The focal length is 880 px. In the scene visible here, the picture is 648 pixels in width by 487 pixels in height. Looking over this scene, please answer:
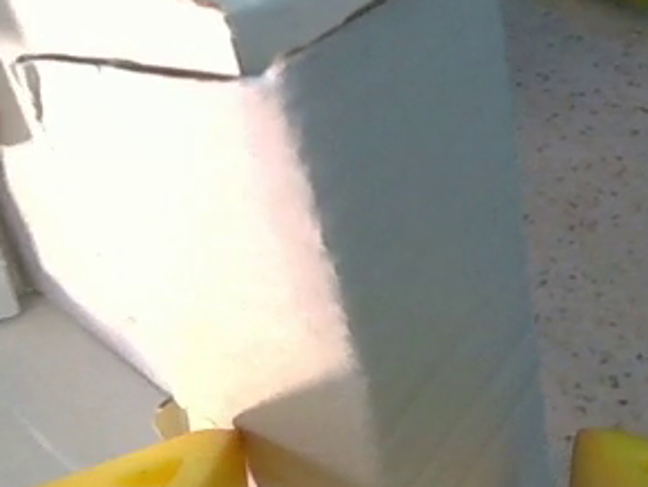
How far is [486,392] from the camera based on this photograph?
0.290 feet

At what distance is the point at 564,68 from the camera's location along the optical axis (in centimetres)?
36.4

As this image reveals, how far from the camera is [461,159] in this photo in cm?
7.6

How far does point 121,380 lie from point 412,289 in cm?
17.9

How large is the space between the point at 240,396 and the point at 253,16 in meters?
0.046

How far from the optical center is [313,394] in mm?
82

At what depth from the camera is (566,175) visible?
1.125 ft

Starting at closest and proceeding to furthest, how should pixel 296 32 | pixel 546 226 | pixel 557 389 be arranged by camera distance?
pixel 296 32
pixel 557 389
pixel 546 226

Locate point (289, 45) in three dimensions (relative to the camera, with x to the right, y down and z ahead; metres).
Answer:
(-0.002, -0.014, 0.063)

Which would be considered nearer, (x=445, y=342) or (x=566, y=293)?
(x=445, y=342)

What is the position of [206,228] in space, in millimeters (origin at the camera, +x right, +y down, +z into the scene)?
(-11, -1, 81)

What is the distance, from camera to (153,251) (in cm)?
9.4

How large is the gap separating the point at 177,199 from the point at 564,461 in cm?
24.9

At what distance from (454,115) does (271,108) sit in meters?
0.018

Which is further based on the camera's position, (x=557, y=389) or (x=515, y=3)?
(x=515, y=3)

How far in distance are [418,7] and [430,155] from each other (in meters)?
0.013

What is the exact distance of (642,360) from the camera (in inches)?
11.96

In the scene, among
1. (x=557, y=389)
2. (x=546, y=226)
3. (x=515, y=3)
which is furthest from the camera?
(x=515, y=3)

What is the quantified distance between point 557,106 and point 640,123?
0.115 feet

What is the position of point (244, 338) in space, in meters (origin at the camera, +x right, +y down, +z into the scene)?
(-0.007, 0.009, 0.086)

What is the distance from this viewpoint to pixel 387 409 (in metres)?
0.079

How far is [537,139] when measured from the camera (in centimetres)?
35.4

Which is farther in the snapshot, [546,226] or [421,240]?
[546,226]
